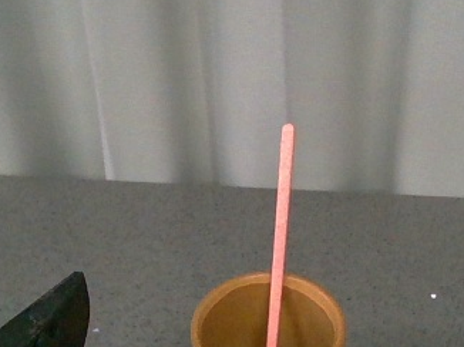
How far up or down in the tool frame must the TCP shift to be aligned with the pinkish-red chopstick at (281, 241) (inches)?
In the gripper's own frame, the vertical correction needed to align with the pinkish-red chopstick at (281, 241) is 5.0 inches down.
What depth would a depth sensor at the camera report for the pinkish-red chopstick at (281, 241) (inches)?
The estimated depth of the pinkish-red chopstick at (281, 241) from the camera is 12.4 inches.
